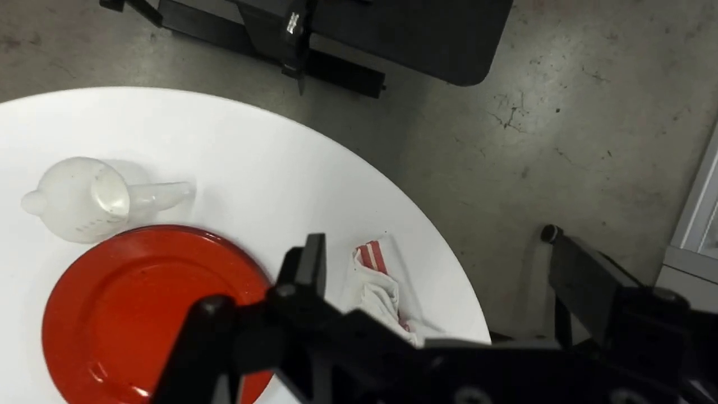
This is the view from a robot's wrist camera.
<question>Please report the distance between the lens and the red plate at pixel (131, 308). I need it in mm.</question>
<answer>480</answer>
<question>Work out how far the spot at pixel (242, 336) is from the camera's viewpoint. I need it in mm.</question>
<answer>103</answer>
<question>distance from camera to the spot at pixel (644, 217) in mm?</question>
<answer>1355</answer>
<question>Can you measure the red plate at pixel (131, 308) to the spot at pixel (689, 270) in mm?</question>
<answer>1442</answer>
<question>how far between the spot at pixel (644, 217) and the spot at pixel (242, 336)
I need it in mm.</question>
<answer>1583</answer>
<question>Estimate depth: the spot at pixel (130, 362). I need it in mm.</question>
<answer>488</answer>
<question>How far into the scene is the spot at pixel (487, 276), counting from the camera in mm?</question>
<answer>1331</answer>
